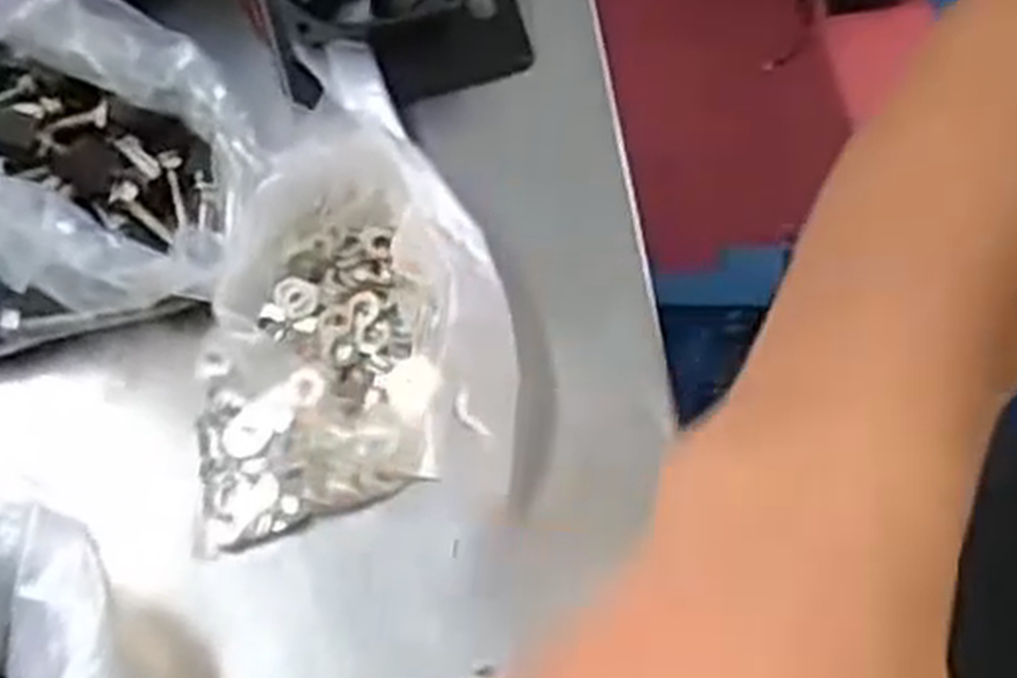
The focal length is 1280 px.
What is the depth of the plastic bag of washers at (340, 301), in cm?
38.2
